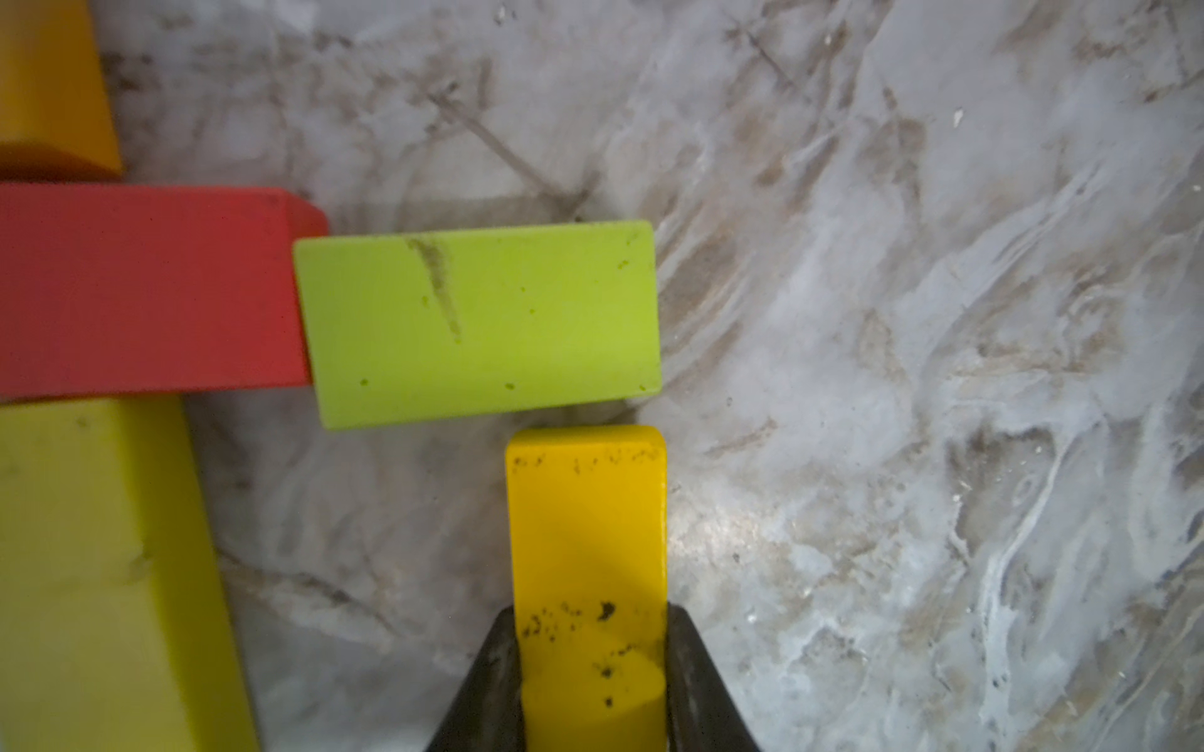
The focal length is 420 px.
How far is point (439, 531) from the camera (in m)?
0.09
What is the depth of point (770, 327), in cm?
9.8
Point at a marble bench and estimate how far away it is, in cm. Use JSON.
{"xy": [912, 391], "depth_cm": 10.6}
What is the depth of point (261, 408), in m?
0.08
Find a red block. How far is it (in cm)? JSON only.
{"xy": [142, 286], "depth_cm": 6.5}
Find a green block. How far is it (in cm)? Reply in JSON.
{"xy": [478, 321], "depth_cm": 7.4}
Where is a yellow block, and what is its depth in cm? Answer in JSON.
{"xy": [586, 520], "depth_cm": 7.8}
